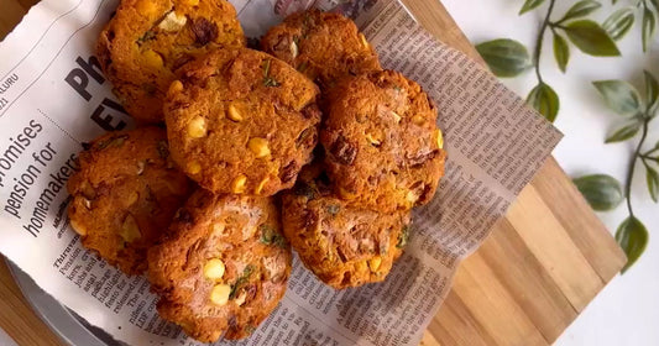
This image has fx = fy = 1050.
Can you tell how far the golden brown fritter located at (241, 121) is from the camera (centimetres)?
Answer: 35.6 centimetres
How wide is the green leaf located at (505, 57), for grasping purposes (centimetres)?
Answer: 1.7 centimetres
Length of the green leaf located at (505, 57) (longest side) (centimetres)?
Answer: 2.6 centimetres
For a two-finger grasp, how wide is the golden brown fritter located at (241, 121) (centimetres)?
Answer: 5.3 centimetres
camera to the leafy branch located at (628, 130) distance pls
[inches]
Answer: 19.8 inches
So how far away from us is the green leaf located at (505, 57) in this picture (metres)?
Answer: 0.475 metres
